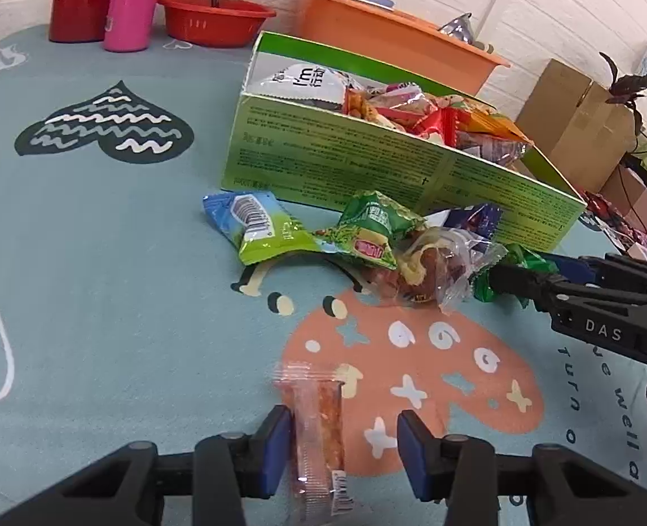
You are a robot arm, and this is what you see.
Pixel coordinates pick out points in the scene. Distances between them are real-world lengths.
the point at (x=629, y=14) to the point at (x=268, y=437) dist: 1188 mm
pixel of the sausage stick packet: (x=319, y=436)
